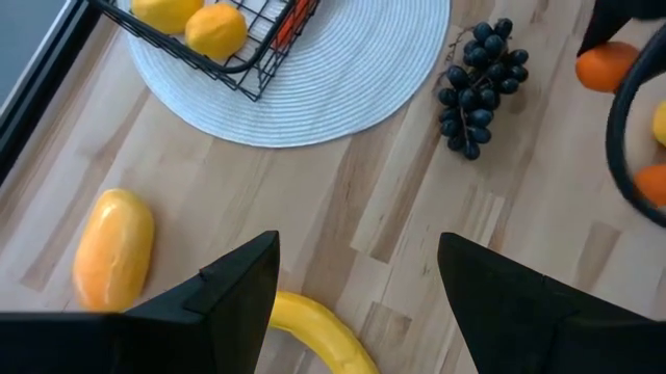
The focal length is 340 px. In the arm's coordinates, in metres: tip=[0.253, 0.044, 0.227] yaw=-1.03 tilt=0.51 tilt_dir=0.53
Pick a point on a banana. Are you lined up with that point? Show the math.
Banana: pixel (302, 317)
Where the gripper would land: (344, 247)
Gap right in the image ~ -0.041 m
Gap up in the image ~ -0.064 m
Image right, in the arm's axes = (cos(yaw), sin(yaw)) = (cos(-1.03), sin(-1.03)) = (0.515, -0.857)
Image up, in the arm's axes = (-sin(yaw), cos(yaw)) = (0.857, 0.515)
Move = gap right * image right + gap up * image up = -0.041 * (0.515, -0.857) + (-0.064) * (0.857, 0.515) = (-0.076, 0.002) m
Target = tip + move = (0.253, 0.044) + (-0.076, 0.002) = (0.177, 0.046) m
Length of the move = sqrt((-0.076)**2 + 0.002**2) = 0.076 m
Lined up (within 0.02 m)? 0.076 >= 0.02, so no
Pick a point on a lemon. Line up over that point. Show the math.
Lemon: pixel (215, 30)
Where the gripper would land: (344, 247)
Gap right in the image ~ -0.130 m
Gap up in the image ~ 0.215 m
Image right, in the arm's axes = (cos(yaw), sin(yaw)) = (cos(-1.03), sin(-1.03)) = (0.515, -0.857)
Image up, in the arm's axes = (-sin(yaw), cos(yaw)) = (0.857, 0.515)
Move = gap right * image right + gap up * image up = -0.130 * (0.515, -0.857) + 0.215 * (0.857, 0.515) = (0.117, 0.222) m
Target = tip + move = (0.253, 0.044) + (0.117, 0.222) = (0.370, 0.266) m
Length of the move = sqrt(0.117**2 + 0.222**2) = 0.251 m
Lined up before moving (within 0.02 m)? 0.251 >= 0.02, so no
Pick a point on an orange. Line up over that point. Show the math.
Orange: pixel (605, 62)
Where the gripper would land: (344, 247)
Gap right in the image ~ 0.202 m
Gap up in the image ~ 0.142 m
Image right, in the arm's axes = (cos(yaw), sin(yaw)) = (cos(-1.03), sin(-1.03)) = (0.515, -0.857)
Image up, in the arm's axes = (-sin(yaw), cos(yaw)) = (0.857, 0.515)
Move = gap right * image right + gap up * image up = 0.202 * (0.515, -0.857) + 0.142 * (0.857, 0.515) = (0.226, -0.100) m
Target = tip + move = (0.253, 0.044) + (0.226, -0.100) = (0.479, -0.056) m
Length of the move = sqrt(0.226**2 + (-0.100)**2) = 0.247 m
Lined up before moving (within 0.02 m)? 0.247 >= 0.02, so no
